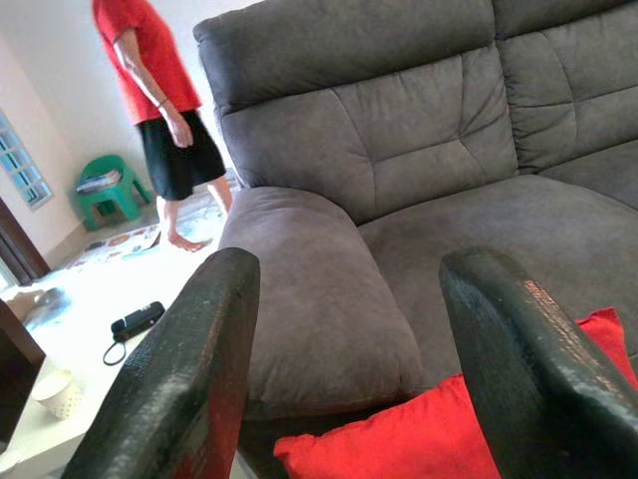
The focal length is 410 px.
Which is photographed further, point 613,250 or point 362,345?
point 613,250

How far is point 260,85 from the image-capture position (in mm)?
915

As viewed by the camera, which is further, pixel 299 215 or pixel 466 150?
pixel 466 150

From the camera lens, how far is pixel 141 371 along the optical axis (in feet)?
0.197

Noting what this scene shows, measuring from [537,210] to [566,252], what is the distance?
157 mm

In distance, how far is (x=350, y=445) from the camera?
1.431ft

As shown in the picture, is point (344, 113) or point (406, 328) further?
point (344, 113)

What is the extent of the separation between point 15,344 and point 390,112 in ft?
3.264

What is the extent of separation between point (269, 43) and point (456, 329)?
92.3 centimetres

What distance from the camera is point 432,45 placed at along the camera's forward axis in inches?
35.85

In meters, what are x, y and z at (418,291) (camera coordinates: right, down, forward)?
(0.159, 0.083, 0.669)

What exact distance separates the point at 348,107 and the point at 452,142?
25.7cm

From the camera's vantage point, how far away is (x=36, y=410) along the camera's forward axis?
782mm

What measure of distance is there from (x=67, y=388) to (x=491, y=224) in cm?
87.2

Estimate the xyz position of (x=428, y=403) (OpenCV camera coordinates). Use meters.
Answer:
(0.119, 0.181, 0.451)

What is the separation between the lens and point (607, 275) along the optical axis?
0.588m

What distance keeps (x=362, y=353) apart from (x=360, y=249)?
0.288 meters

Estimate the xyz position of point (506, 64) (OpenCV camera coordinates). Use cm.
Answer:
(43.7, -41.9, 94.5)

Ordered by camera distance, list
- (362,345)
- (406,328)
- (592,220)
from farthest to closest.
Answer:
(592,220)
(406,328)
(362,345)

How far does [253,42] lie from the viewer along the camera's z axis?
884 millimetres

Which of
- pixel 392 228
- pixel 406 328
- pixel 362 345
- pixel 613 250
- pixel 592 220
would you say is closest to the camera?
pixel 362 345

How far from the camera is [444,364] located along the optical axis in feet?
1.763

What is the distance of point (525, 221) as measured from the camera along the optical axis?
76.1 cm
